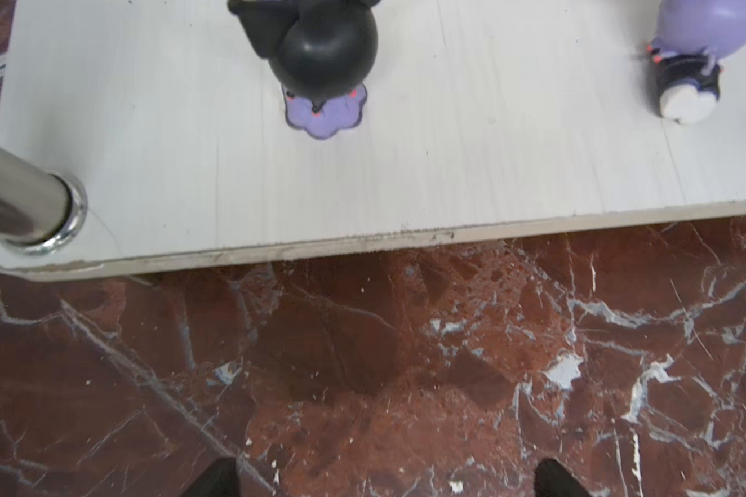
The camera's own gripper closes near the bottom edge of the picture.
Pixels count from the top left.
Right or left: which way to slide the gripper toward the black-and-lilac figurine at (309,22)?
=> Left
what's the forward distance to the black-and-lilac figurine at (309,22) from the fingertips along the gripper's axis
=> ~0.065 m
